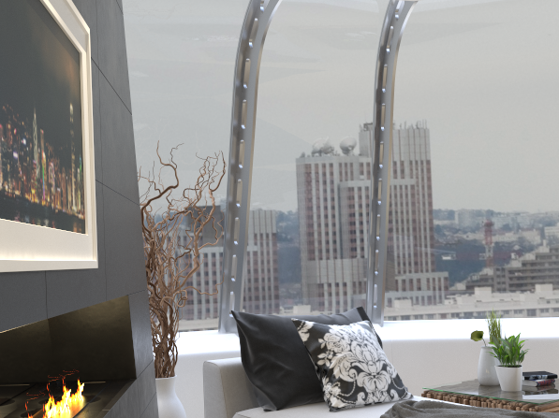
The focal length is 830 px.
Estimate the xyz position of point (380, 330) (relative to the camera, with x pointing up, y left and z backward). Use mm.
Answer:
(-982, -812, -6735)

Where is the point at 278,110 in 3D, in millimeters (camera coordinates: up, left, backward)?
(748, 10, -6374)

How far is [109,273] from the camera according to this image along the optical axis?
123 inches

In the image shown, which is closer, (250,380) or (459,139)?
(250,380)

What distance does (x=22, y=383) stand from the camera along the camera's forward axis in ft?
10.4

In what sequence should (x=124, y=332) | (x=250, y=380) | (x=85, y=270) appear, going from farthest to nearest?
(x=250, y=380) > (x=124, y=332) > (x=85, y=270)

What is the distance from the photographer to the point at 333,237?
6.80 meters

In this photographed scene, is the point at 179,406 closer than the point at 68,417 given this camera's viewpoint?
No

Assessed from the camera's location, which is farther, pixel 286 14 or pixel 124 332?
pixel 286 14

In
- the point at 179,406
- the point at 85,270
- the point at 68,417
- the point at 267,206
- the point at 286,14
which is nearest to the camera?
the point at 85,270

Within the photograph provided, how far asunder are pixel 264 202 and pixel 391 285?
4.48ft

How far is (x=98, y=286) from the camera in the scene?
2.87 metres

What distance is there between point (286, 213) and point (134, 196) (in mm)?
2681

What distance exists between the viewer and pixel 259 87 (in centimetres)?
628

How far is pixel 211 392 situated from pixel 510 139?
3189 mm

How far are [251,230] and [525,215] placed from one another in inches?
85.6

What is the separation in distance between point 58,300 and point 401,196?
4.90 m

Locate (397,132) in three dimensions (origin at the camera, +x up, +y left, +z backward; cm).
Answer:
(61, -93, -672)

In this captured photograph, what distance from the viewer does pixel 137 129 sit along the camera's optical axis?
19.7 feet

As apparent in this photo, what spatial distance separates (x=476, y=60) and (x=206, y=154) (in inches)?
85.9

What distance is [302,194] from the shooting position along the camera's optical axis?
661cm

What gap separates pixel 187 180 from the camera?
6.22 m

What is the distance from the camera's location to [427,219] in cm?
684
